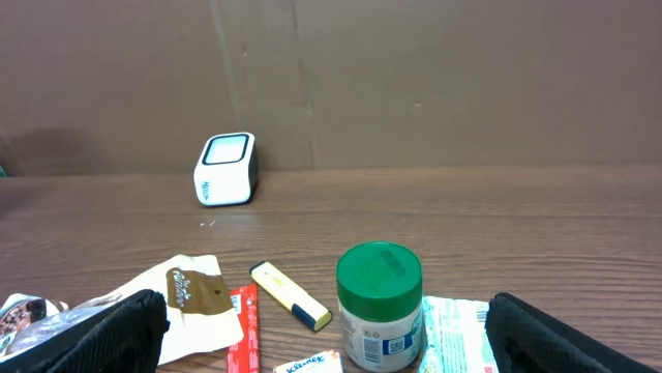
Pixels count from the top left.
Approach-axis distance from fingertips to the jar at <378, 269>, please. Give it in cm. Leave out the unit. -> 13.1
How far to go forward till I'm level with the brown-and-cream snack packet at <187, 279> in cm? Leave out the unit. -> 20.7
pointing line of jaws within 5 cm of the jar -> no
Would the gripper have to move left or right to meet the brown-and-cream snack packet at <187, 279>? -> left
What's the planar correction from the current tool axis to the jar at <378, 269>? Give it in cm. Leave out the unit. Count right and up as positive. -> [3.7, -9.1]
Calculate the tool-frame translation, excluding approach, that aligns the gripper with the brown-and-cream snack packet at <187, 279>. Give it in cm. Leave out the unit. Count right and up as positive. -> [-15.0, -16.6]
